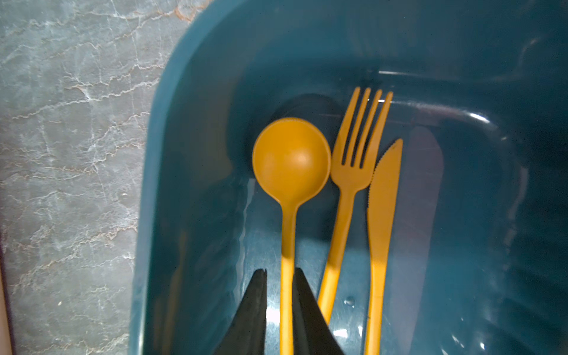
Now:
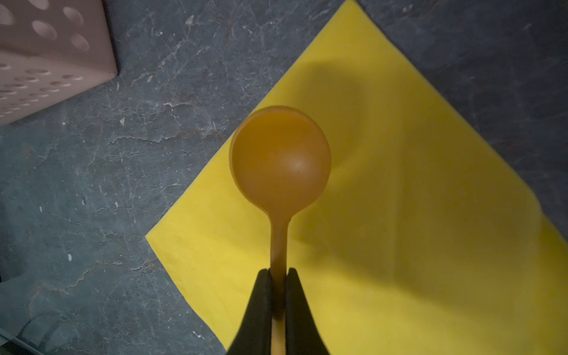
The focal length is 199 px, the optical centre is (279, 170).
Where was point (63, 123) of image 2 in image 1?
out of view
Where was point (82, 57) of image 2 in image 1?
out of view
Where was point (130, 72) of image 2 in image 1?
out of view
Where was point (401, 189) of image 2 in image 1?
out of view
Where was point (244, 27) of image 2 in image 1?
out of view
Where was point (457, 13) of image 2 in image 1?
out of view
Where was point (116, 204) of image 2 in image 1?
out of view
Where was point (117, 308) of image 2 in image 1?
out of view
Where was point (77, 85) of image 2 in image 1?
out of view
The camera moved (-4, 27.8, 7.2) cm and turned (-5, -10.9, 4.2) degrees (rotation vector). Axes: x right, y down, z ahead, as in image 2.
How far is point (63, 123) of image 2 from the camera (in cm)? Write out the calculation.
In image 1: out of view, so can't triangulate
Estimated depth ≈ 18.0 cm
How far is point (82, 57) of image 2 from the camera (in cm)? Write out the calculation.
In image 1: out of view, so can't triangulate
Estimated depth ≈ 12.4 cm
